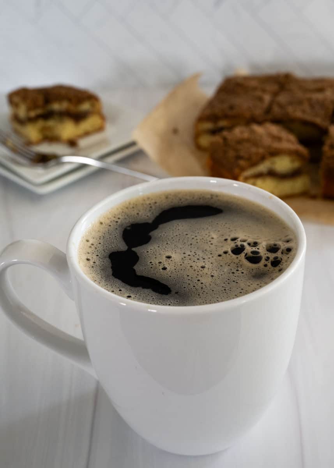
Prompt: The slice of coffee cake @ 261,158 from the fork handle @ 105,166, distance?
Response: 10.5 centimetres.

Prompt: What is the longest dimension of the mug rim?
Response: 9.9 centimetres.

Prompt: Pick the nearer of the mug rim and the fork handle @ 105,166.
Response: The mug rim.

